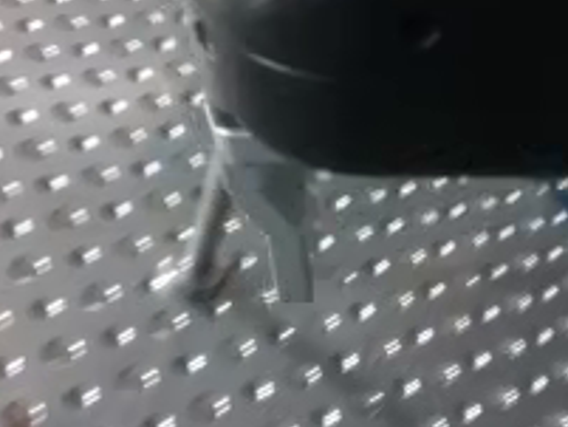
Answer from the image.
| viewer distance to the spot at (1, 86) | 289 millimetres |
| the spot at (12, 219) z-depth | 255 millimetres |
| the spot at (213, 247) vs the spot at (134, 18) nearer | the spot at (213, 247) |
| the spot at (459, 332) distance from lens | 267 millimetres |
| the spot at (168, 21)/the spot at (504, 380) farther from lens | the spot at (168, 21) |
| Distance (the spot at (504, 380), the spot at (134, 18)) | 186 millimetres |
